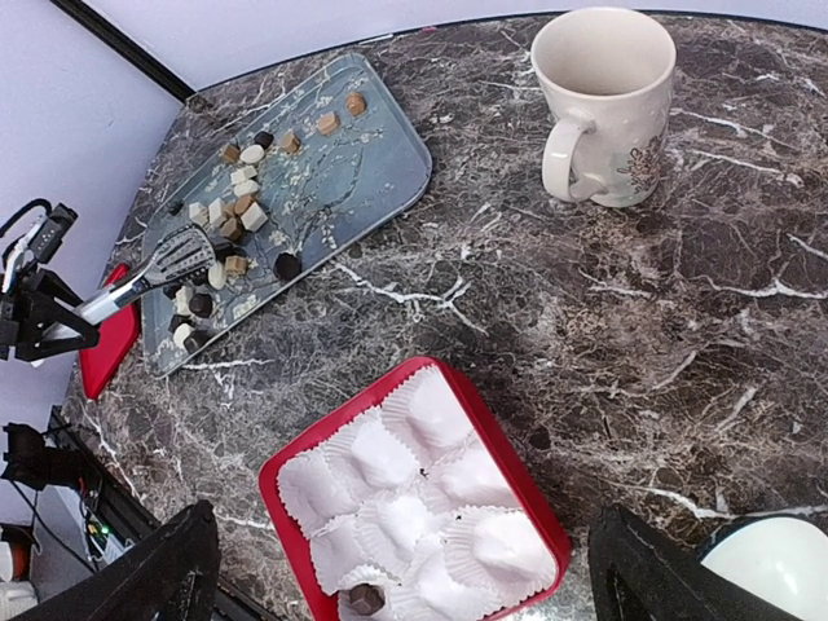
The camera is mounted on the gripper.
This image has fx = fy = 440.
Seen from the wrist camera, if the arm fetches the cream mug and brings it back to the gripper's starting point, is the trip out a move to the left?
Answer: No
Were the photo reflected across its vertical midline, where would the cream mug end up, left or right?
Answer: Left
